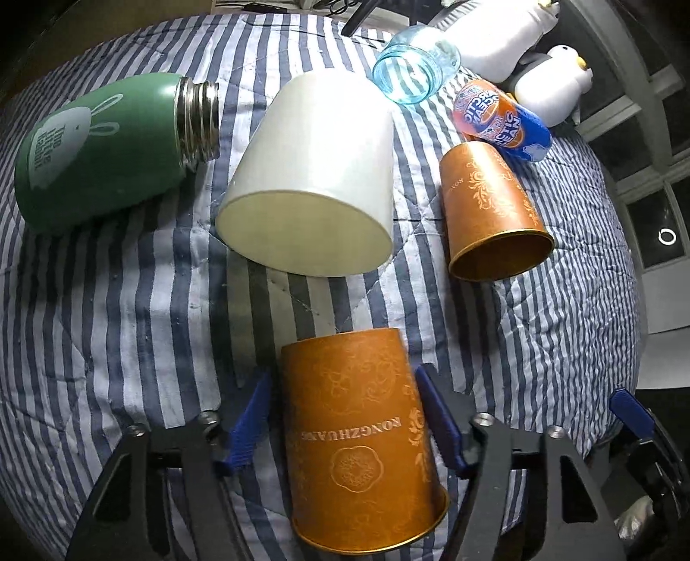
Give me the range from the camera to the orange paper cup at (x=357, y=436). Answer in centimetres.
It's 8.0 centimetres away.
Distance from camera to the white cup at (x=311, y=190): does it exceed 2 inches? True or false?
True
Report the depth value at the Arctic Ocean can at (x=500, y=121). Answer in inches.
Looks like 7.4 inches.
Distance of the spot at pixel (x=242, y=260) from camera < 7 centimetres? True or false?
False
